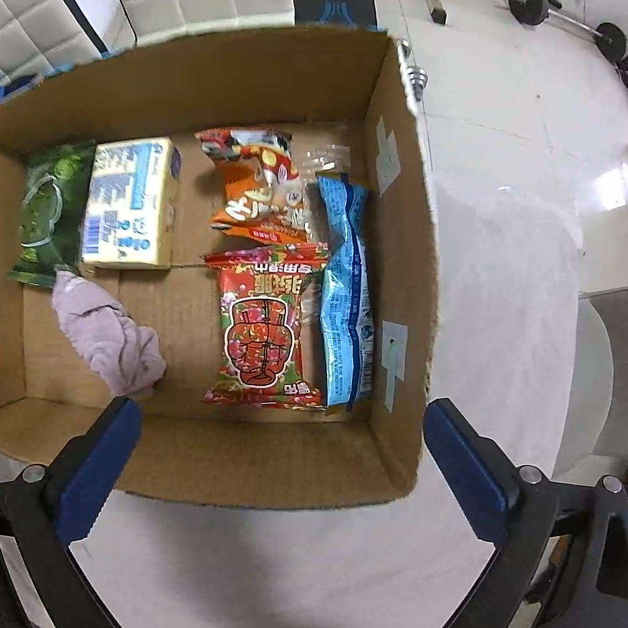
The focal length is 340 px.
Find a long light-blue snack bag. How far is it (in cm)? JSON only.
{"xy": [346, 317], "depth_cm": 21.8}
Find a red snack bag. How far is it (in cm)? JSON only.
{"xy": [263, 280], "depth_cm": 21.3}
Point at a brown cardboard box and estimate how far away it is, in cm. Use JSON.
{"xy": [23, 395], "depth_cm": 24.7}
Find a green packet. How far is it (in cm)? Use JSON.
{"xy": [57, 175], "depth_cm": 21.6}
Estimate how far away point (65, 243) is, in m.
0.224
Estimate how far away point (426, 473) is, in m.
0.233
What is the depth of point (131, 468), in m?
0.161
